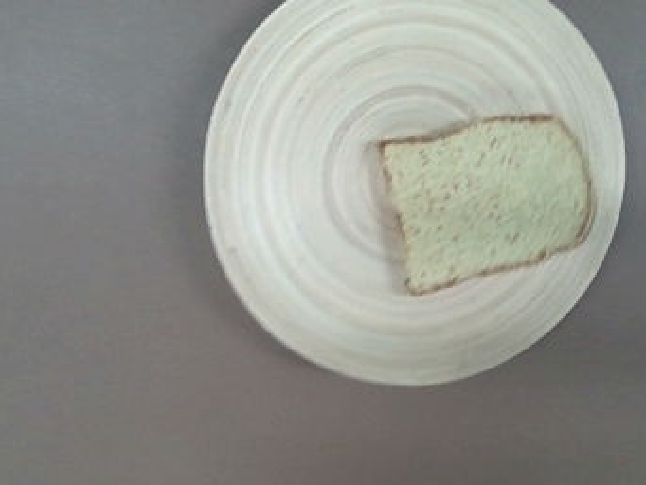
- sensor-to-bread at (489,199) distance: 538 mm
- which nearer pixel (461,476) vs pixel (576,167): Pixel (576,167)
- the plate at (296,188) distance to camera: 553 mm
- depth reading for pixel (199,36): 555 mm
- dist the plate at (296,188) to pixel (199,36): 131 mm
